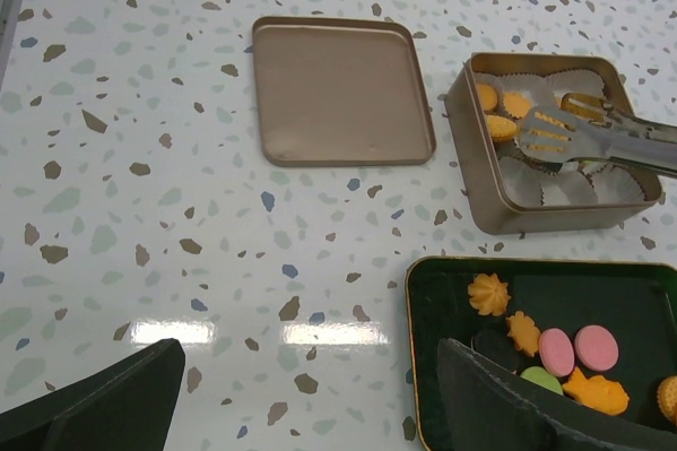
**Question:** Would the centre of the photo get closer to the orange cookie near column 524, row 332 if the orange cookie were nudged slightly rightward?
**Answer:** no

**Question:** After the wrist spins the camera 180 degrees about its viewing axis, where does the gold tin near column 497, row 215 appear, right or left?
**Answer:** left

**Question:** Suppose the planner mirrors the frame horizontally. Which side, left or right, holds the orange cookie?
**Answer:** left

